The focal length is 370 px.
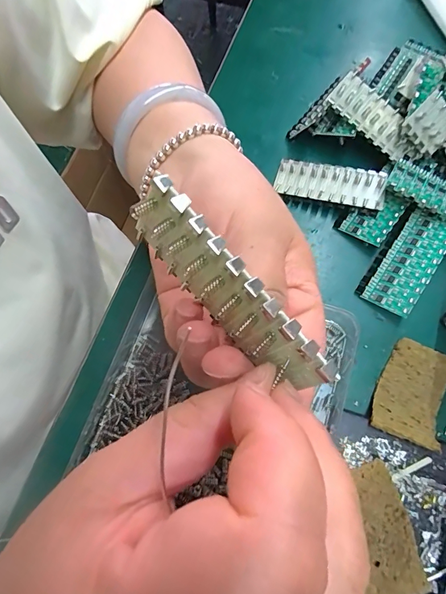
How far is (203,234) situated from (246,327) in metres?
0.034

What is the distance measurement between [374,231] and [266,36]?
210 millimetres

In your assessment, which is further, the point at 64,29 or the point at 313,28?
the point at 313,28

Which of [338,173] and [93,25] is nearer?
[93,25]

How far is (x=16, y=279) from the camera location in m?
0.209

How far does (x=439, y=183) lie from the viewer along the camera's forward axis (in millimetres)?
253

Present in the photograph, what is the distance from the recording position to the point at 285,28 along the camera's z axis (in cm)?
33.1

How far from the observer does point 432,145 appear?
0.840ft

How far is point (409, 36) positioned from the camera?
12.64 inches

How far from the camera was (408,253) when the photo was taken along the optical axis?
0.250m

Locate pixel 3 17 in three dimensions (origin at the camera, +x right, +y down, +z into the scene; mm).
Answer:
(-107, -137, 183)

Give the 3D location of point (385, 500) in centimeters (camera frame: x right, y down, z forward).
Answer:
(8.7, 10.8, 19.8)

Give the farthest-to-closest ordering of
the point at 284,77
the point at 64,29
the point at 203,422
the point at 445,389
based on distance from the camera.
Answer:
the point at 284,77, the point at 445,389, the point at 64,29, the point at 203,422

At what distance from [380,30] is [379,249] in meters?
0.223

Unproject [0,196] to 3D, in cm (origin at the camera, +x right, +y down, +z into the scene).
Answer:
(-11.1, -5.0, 18.9)

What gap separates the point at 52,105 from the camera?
9.19 inches

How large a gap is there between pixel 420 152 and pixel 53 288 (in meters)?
0.260

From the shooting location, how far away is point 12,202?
193mm

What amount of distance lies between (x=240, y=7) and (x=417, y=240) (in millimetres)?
895

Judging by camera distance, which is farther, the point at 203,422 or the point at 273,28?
the point at 273,28

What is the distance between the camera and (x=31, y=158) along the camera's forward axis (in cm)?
21.8

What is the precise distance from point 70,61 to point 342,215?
0.647ft

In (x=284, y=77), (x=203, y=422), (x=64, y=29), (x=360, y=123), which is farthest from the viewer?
(x=284, y=77)
